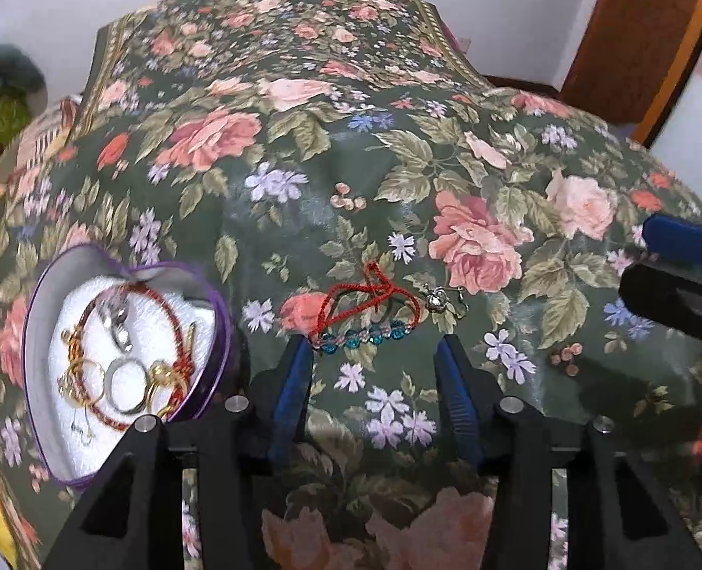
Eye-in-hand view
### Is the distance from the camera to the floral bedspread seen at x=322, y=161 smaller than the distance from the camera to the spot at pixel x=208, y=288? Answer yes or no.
No.

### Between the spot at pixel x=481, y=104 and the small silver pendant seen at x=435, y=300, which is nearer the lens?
It looks like the small silver pendant seen at x=435, y=300 is nearer.

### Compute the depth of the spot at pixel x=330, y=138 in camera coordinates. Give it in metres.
It's 0.16 metres away.

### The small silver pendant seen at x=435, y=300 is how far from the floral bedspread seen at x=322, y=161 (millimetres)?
It's about 88 millimetres.

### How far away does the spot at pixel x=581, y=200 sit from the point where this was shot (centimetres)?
I'd estimate 14 centimetres.

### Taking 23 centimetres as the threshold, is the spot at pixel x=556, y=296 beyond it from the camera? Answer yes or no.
No.

